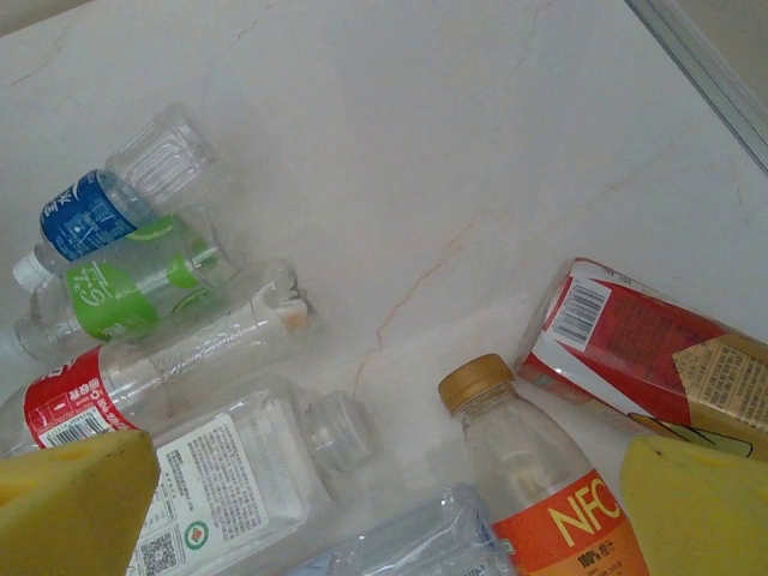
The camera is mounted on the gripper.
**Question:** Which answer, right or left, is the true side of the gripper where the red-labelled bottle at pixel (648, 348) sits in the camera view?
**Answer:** Right

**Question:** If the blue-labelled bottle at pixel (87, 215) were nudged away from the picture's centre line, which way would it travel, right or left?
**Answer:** Left

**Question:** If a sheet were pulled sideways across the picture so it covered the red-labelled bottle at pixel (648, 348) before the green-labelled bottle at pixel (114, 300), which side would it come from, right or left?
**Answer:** Right

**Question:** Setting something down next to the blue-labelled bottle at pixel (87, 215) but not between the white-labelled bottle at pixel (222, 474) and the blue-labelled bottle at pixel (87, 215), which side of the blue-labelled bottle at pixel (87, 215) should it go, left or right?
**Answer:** Left

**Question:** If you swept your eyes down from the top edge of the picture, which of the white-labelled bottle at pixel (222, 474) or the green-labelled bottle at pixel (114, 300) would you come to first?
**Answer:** The green-labelled bottle

